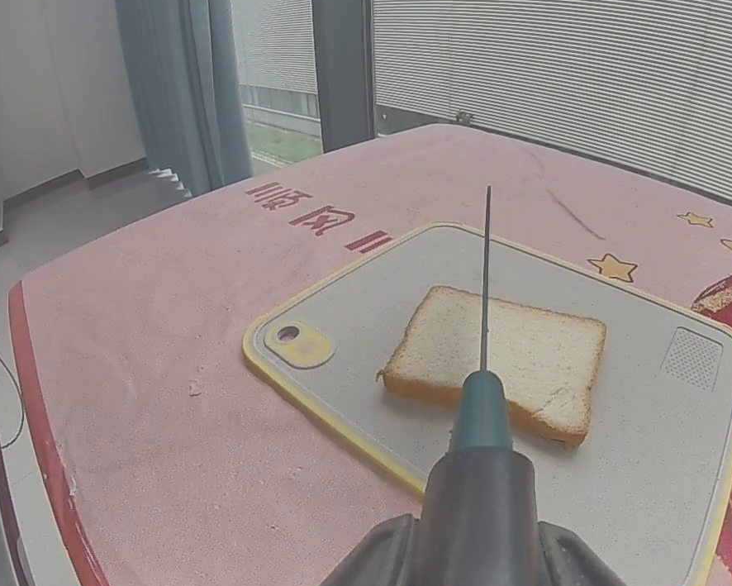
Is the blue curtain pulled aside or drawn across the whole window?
The blue curtain is pulled aside.
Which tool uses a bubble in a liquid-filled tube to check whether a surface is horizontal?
A spirit level
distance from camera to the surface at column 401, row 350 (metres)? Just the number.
0.211
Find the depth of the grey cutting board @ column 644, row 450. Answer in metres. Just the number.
0.156
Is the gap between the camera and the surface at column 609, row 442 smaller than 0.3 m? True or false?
True.
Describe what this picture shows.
A dark tool with a thin metal tip points over a slice of white bread on a pale, yellow-rimmed board, which sits on a pink tablecloth near a window.
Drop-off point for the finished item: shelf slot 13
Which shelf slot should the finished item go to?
Slot 13
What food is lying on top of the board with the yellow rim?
A slice of bread
